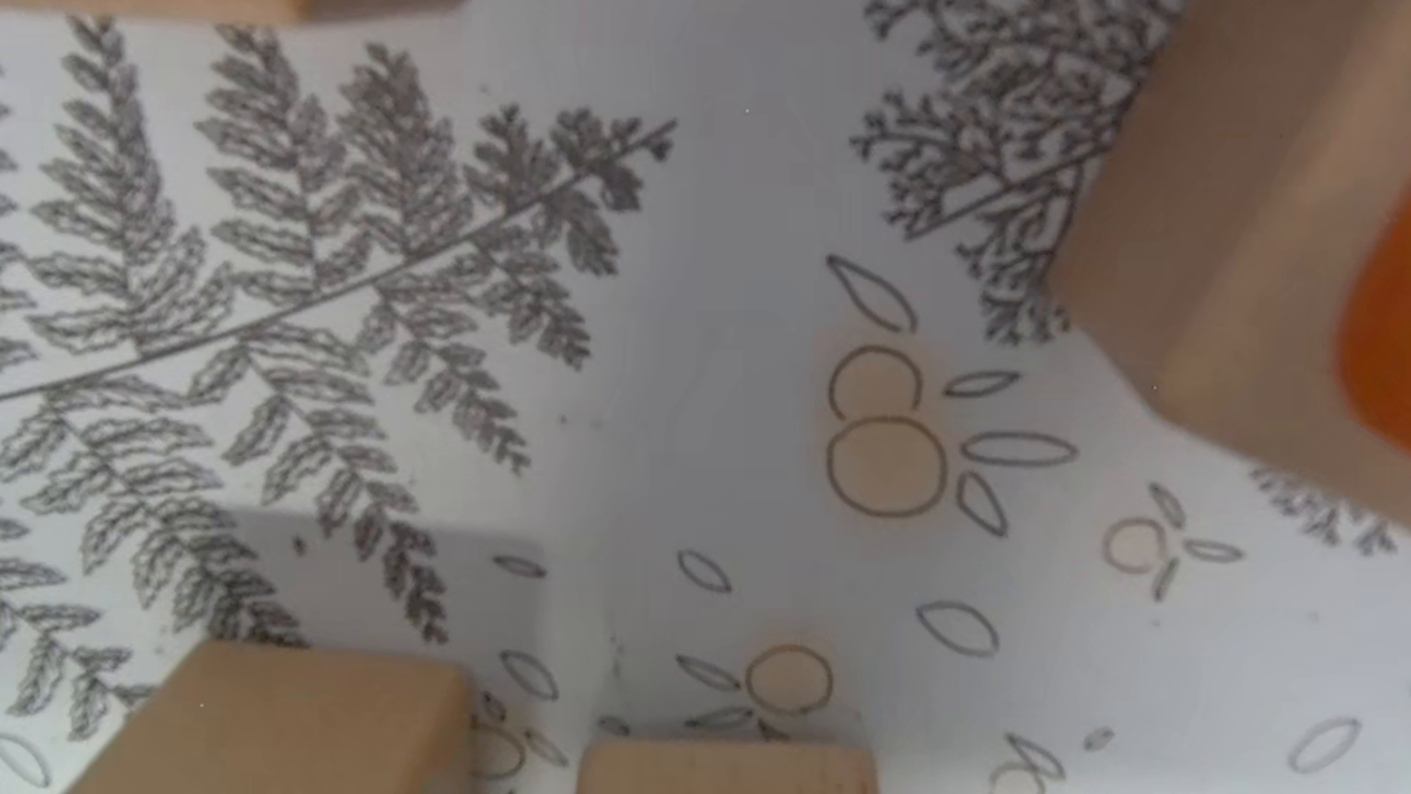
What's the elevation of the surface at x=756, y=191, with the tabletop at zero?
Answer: 0 millimeters
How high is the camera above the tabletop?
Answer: 84 millimeters
